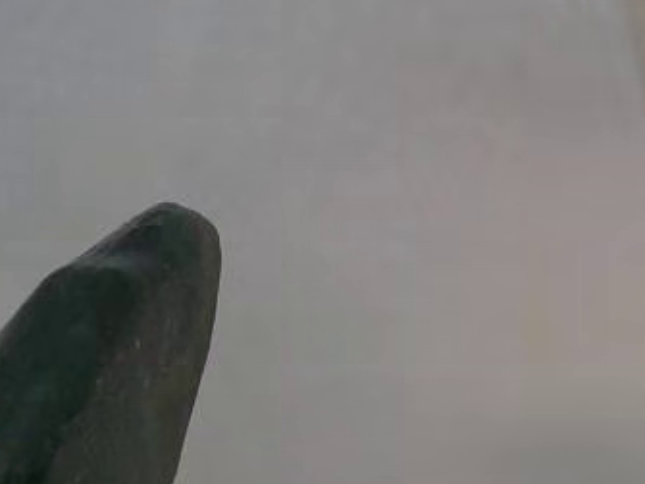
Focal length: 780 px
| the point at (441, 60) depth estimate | 0.22 meters. |
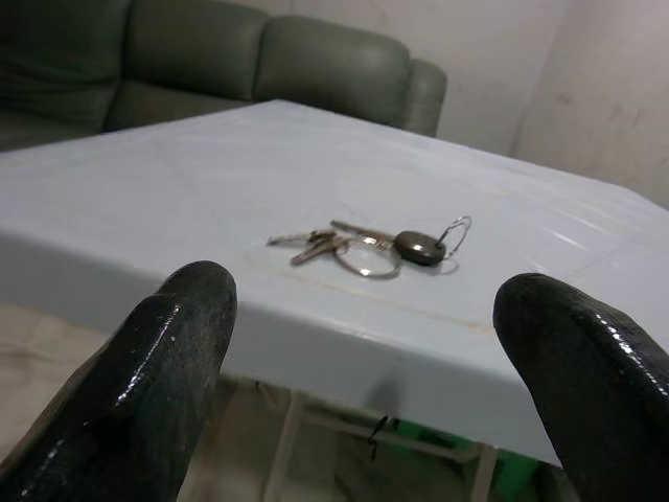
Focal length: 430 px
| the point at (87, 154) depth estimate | 0.31 meters. |
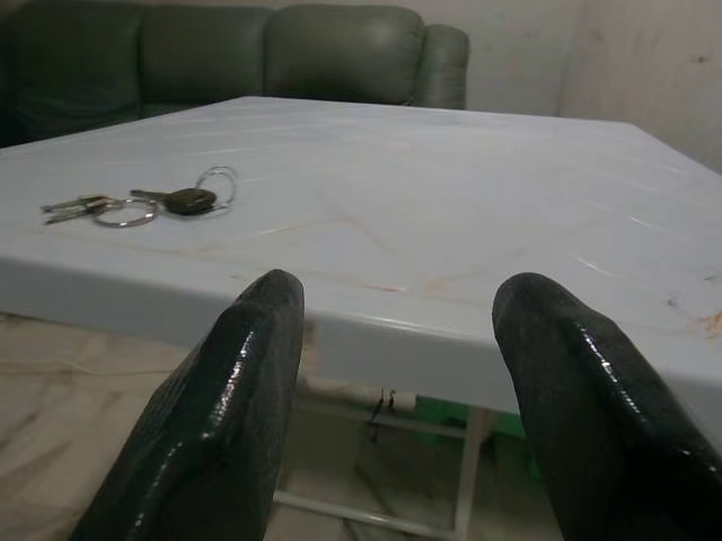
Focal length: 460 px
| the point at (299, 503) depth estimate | 0.91 meters. |
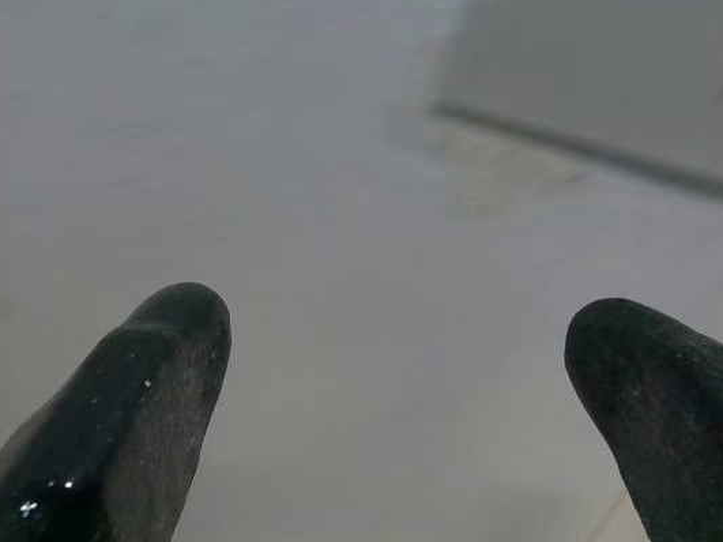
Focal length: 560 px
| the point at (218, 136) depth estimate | 0.28 meters. |
